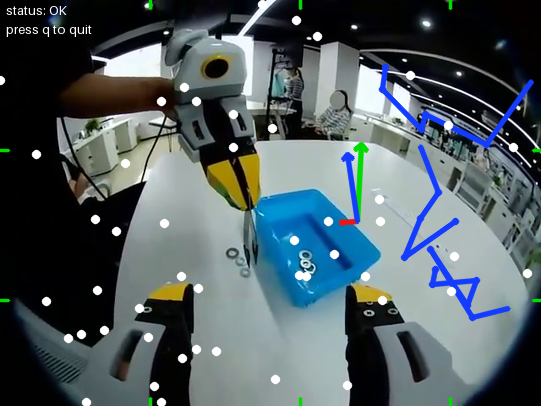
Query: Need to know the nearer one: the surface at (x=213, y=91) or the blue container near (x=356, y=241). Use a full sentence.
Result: Between the surface at (x=213, y=91) and the blue container near (x=356, y=241), the lens is nearest to the surface at (x=213, y=91).
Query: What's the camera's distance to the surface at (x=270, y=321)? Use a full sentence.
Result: In this image, the depth of the surface at (x=270, y=321) is roughly 173 mm.
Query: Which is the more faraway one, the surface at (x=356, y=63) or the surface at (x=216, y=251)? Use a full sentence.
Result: Of the surface at (x=356, y=63) and the surface at (x=216, y=251), the more distant from the viewpoint is the surface at (x=356, y=63).
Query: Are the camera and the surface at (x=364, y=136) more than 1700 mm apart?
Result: Yes.
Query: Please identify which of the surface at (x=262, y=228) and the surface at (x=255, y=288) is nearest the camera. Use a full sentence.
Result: For the surface at (x=262, y=228) versus the surface at (x=255, y=288), closer to the camera is the surface at (x=255, y=288).
